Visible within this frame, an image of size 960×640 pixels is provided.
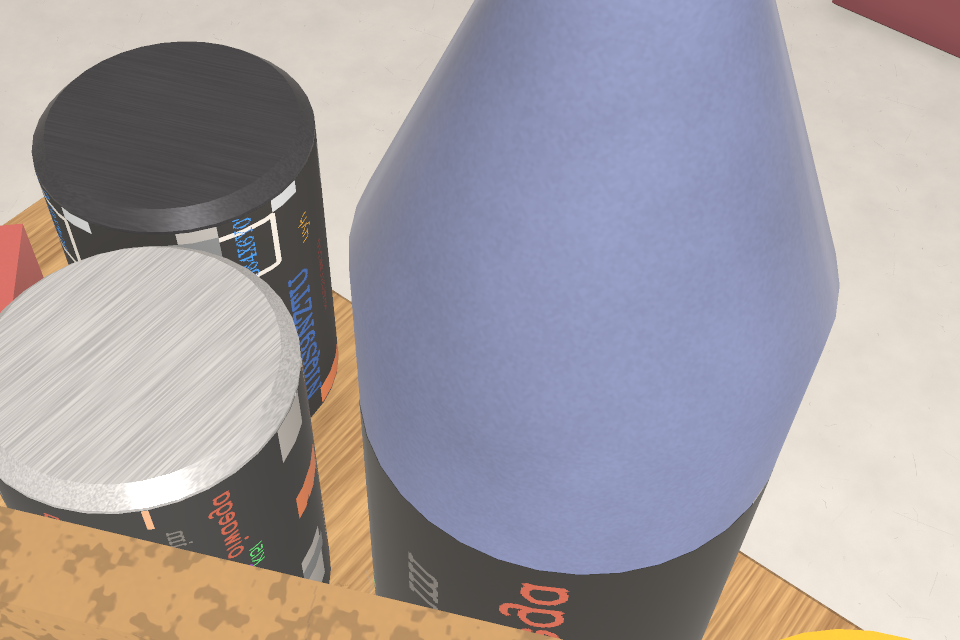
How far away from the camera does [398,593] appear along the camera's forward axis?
9.00 inches

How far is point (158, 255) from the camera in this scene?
0.922 feet

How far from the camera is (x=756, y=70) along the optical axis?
0.142 m

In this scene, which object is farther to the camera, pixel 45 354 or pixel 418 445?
pixel 45 354

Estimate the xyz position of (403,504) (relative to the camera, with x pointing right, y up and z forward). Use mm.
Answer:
(-13, -31, 197)

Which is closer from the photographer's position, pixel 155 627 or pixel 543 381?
pixel 155 627

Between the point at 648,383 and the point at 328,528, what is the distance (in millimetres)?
223

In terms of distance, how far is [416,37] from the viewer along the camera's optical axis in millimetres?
1486

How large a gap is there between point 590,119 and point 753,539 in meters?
0.966

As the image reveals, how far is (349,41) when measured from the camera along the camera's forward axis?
147.7 cm

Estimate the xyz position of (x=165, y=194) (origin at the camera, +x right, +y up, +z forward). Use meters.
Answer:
(-0.078, 0.031, 0.294)

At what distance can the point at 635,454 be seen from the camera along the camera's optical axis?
0.528ft

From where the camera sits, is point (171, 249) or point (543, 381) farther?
point (171, 249)

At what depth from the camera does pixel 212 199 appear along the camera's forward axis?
293mm

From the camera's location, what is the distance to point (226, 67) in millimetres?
325

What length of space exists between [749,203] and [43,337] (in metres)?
0.176

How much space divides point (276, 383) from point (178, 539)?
4.0 cm
